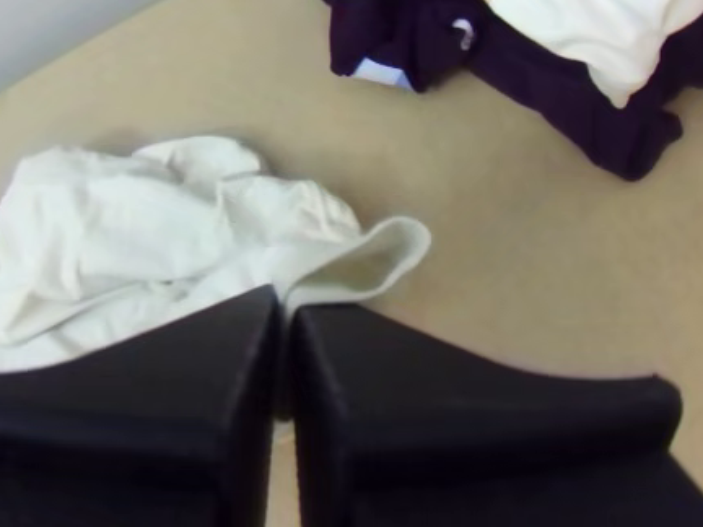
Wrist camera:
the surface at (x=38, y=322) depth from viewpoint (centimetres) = 36.0
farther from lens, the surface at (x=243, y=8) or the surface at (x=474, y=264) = surface at (x=243, y=8)
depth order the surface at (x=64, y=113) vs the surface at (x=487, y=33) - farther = surface at (x=64, y=113)
